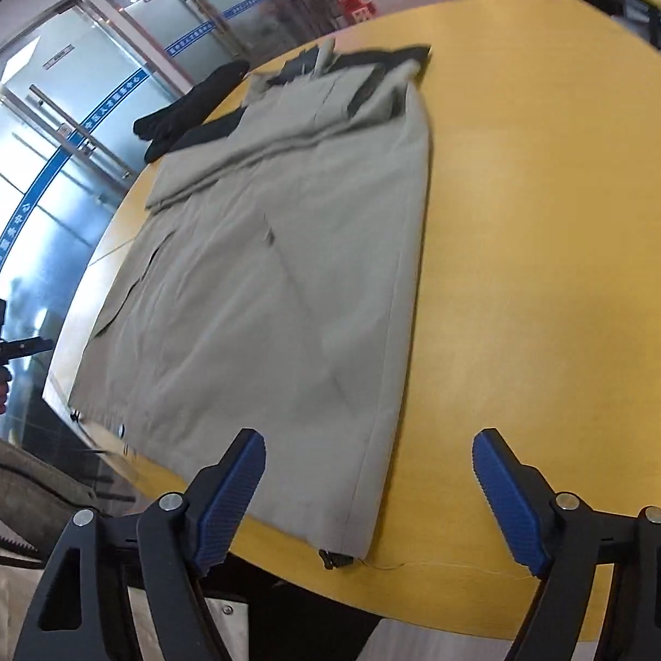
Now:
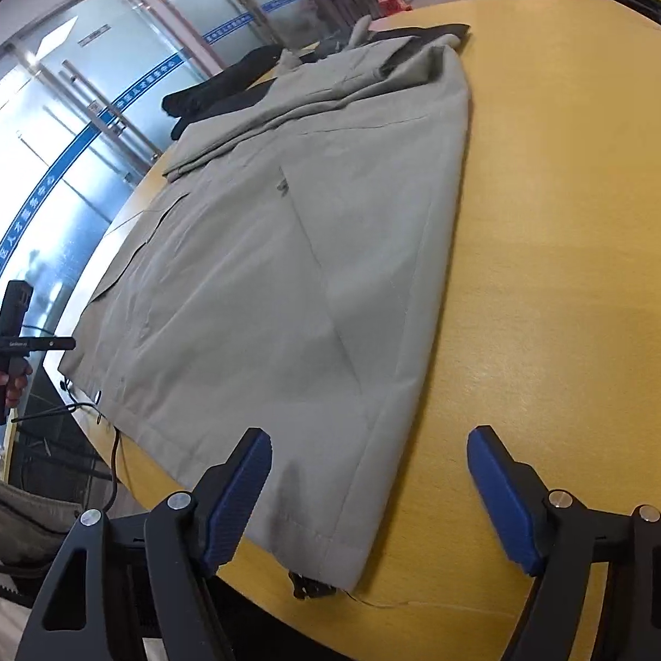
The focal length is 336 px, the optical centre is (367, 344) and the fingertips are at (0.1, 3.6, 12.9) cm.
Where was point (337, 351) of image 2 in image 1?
[334, 389]
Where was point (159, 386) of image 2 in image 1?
[185, 419]
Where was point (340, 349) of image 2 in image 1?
[336, 387]
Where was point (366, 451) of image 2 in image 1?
[364, 461]
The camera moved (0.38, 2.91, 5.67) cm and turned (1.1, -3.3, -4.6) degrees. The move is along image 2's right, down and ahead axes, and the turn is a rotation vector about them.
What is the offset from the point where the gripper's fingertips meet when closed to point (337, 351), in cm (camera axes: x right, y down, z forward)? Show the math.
Match in image 1: (334, 389)
Lens distortion: small
Without the rotation = (334, 389) rotated by (-1.1, 3.3, 4.6) degrees = (350, 393)
Parallax in y = 393 − 351 = 42 px
Pixels from centre = 393 − 344 = 49 px
Depth = (focal length × move down − pixels from centre × move ahead) / parallax = (336 × 2.91 − 49 × 5.67) / 42 = (977.76 − 277.83) / 42 = 699.93 / 42 = 16.7 cm
Right of the camera = (x − centre x) × depth / focal length = (337 − 367) × 16.7 / 336 = -1.5 cm
Down from the camera = (y − centre y) × depth / focal length = (351 − 344) × 16.7 / 336 = 0.3 cm
From the fingertips = (right, down, depth) − fingertips = (-1.5, 0.3, 16.7) − (0.1, 3.6, 12.9) = (-1.6, -3.3, 3.8) cm
Between the fingers? no
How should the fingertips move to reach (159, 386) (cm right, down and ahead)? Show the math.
Match in image 1: (185, 419)
Lens distortion: too large to triangulate
Estimated depth ≈ 21.8 cm
Right of the camera ≈ -15.9 cm
Down from the camera ≈ 3.2 cm
From the fingertips = (right, down, depth) − fingertips = (-15.9, 3.2, 21.8) − (0.1, 3.6, 12.9) = (-16.0, -0.4, 8.9) cm
Between the fingers? no
